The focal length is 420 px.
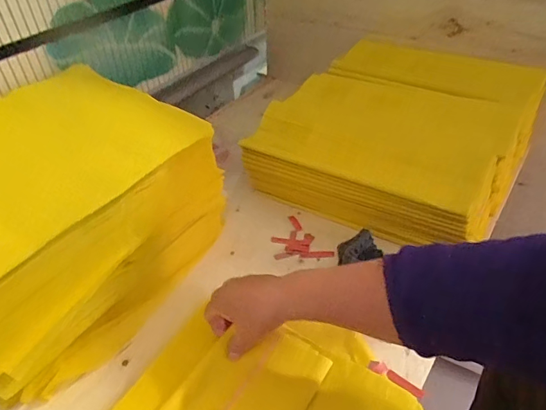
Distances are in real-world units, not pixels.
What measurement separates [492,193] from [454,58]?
1.122ft

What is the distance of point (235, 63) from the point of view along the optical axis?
3.648 feet

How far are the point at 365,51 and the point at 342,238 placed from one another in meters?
0.416

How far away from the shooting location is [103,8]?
2.250ft

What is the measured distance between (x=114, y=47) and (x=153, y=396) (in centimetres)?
57.6

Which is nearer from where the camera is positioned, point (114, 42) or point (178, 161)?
point (178, 161)

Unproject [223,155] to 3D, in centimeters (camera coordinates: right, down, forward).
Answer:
(-9.2, -9.1, 78.5)

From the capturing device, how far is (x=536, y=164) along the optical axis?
0.866m

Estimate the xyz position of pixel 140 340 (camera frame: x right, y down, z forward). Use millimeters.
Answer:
(-173, 177, 532)

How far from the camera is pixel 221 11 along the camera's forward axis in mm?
960

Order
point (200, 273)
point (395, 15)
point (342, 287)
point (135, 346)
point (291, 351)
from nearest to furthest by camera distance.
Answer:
point (342, 287) < point (291, 351) < point (135, 346) < point (200, 273) < point (395, 15)

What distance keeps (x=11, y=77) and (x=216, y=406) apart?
52.8cm

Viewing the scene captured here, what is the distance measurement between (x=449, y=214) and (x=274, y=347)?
0.940 feet

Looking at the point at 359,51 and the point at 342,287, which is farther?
the point at 359,51

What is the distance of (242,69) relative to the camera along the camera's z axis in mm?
1152

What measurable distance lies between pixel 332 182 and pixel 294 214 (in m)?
0.102

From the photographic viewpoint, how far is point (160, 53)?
0.826 meters

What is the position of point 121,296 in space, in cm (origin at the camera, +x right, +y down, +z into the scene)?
(-19.2, 11.6, 52.0)

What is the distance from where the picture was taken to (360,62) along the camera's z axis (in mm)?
849

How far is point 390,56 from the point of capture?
0.866 meters

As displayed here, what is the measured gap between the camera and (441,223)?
57.4 cm

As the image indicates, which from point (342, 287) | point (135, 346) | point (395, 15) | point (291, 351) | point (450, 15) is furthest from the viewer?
point (395, 15)

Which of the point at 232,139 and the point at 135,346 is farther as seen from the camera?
the point at 232,139
